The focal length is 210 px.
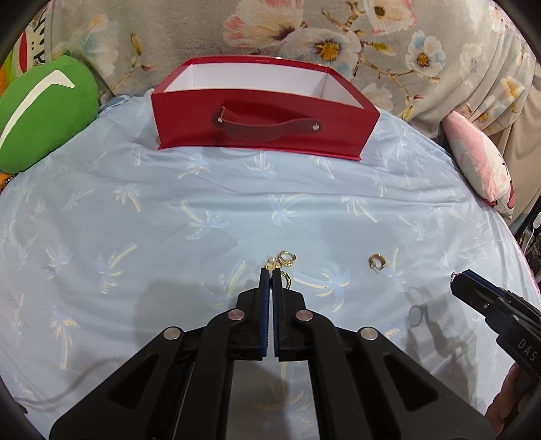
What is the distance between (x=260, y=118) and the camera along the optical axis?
0.250 meters

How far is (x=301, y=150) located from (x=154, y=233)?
22.7 centimetres

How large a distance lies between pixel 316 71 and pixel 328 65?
75 mm

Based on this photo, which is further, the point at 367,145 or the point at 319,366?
the point at 367,145

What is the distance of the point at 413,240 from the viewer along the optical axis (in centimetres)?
21.5

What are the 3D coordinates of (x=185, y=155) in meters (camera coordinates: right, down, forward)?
(-0.112, -0.084, 0.249)

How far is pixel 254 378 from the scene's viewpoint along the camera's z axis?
10.5 centimetres

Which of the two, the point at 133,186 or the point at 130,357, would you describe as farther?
the point at 133,186

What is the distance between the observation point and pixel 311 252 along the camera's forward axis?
0.600 feet

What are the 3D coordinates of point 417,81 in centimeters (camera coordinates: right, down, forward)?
(45.0, -42.4, 41.0)

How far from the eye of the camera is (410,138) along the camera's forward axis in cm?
46.6

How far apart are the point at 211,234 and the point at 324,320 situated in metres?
0.132

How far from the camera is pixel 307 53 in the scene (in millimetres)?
396

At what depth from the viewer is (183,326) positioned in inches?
4.80

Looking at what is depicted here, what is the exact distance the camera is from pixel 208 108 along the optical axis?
23.0 centimetres

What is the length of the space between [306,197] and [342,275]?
9.1cm

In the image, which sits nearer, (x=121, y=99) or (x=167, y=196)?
(x=167, y=196)
